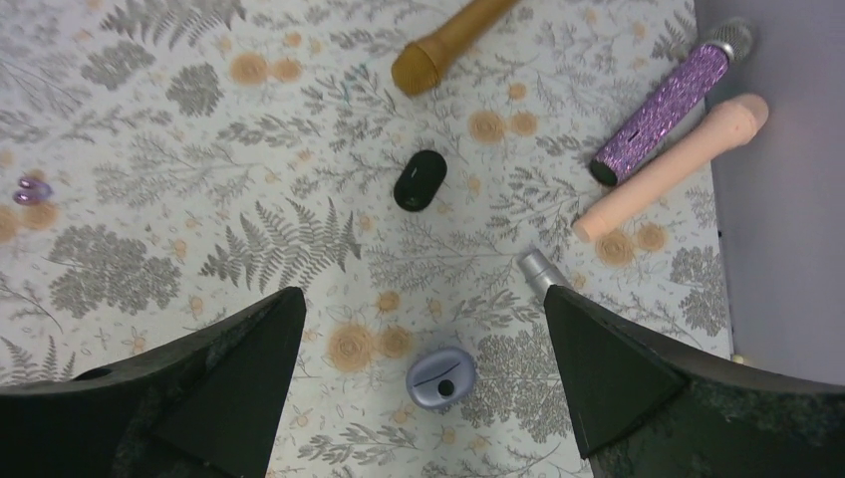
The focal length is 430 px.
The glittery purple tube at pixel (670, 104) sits 16 in from the gripper's fingertips.
